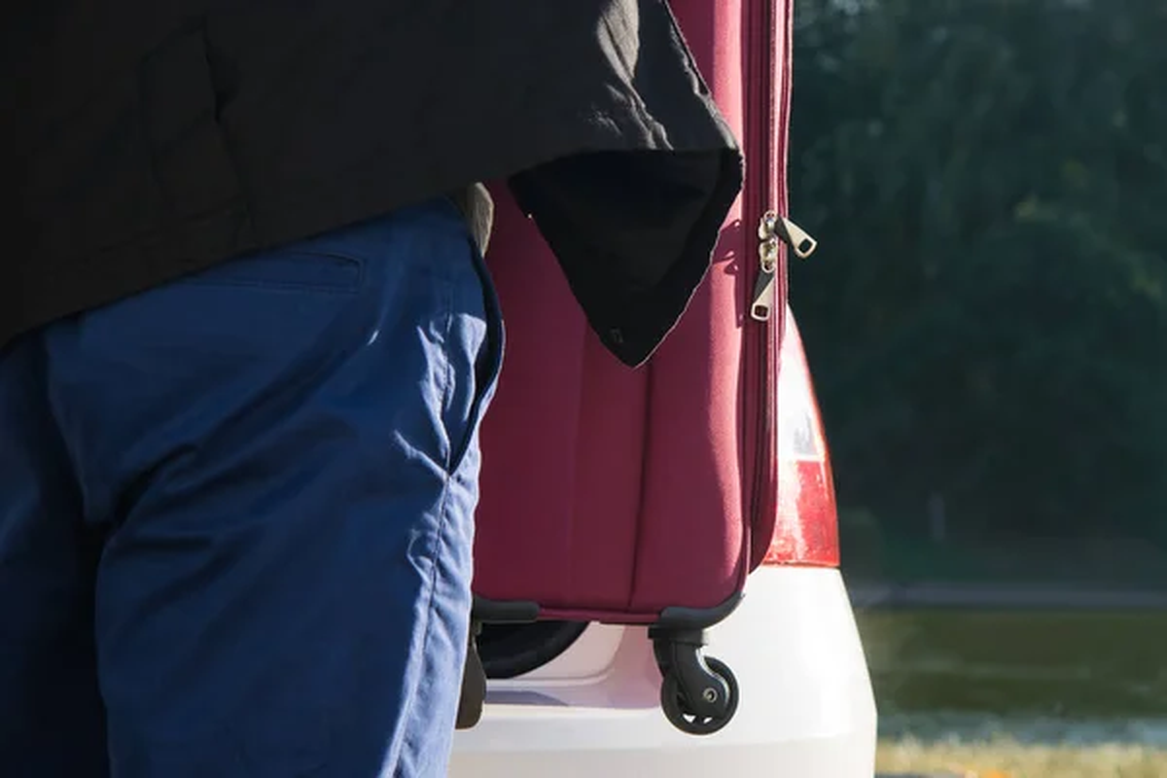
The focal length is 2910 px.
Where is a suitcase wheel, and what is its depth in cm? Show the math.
Position in the image: (695, 689)
Edge pixels: (666, 638), (720, 730)
Apparent size = √((720 − 666)² + (730 − 638)²) = 107 px
Real size ≈ 7.3 cm
Depth = focal length × real size ÷ apparent size = 2910 × 7.3 ÷ 107 = 198.5 cm
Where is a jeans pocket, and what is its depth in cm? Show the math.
Position in the image: (483, 358)
Edge pixels: (456, 473), (473, 240)
Apparent size = √((473 − 456)² + (473 − 240)²) = 234 px
Real size ≈ 13.3 cm
Depth = focal length × real size ÷ apparent size = 2910 × 13.3 ÷ 234 = 165.4 cm
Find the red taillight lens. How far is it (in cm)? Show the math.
Position in the image: (802, 467)
Edge pixels: (788, 310), (808, 565)
Apparent size = √((808 − 788)² + (565 − 310)²) = 256 px
Real size ≈ 21.0 cm
Depth = focal length × real size ÷ apparent size = 2910 × 21.0 ÷ 256 = 238.7 cm
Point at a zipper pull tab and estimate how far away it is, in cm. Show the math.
Position in the image: (765, 277)
Edge pixels: (761, 319), (765, 220)
Apparent size = √((765 − 761)² + (319 − 220)²) = 99 px
Real size ≈ 6.7 cm
Depth = focal length × real size ÷ apparent size = 2910 × 6.7 ÷ 99 = 196.9 cm
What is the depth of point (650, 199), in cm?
168.8
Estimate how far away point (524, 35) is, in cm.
163.0
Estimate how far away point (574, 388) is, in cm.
194.7
